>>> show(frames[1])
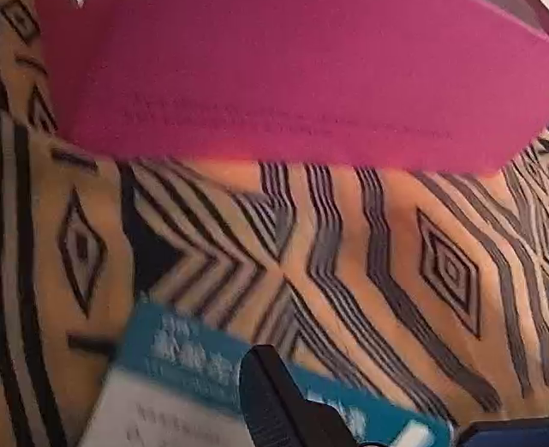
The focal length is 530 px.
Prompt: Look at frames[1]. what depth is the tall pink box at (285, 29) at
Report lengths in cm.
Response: About 16.2 cm.

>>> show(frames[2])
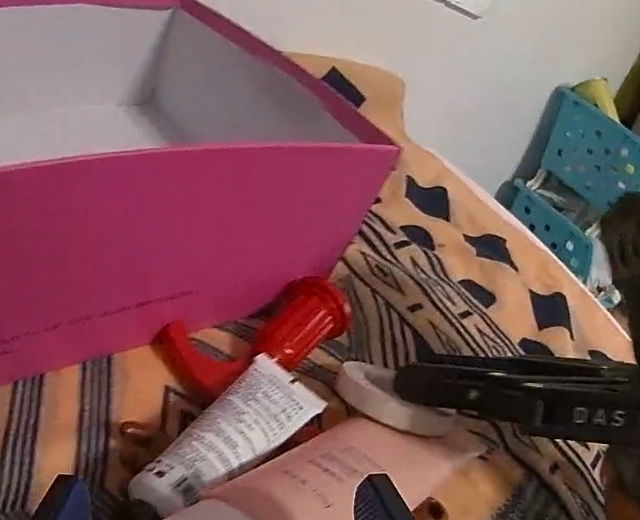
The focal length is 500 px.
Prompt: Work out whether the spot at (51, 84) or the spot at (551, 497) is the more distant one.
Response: The spot at (51, 84).

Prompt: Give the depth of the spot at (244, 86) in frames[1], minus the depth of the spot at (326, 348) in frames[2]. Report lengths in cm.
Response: -8.5 cm.

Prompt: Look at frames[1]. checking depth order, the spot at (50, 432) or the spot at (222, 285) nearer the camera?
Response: The spot at (50, 432).

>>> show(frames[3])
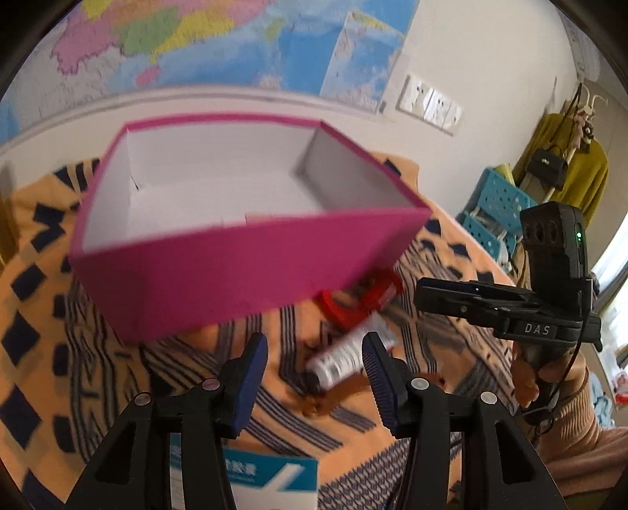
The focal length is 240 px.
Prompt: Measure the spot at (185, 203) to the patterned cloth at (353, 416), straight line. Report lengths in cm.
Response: About 30.3 cm.

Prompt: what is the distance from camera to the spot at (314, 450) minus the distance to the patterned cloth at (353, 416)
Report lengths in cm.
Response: About -2.4 cm.

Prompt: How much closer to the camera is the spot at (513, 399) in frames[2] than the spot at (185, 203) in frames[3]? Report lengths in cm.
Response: 8.2 cm.

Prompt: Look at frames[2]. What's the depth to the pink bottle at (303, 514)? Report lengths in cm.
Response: About 13.3 cm.

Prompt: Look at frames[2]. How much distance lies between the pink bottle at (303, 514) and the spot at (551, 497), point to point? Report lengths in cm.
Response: About 18.6 cm.

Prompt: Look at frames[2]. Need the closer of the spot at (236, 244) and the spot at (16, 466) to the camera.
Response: The spot at (16, 466).

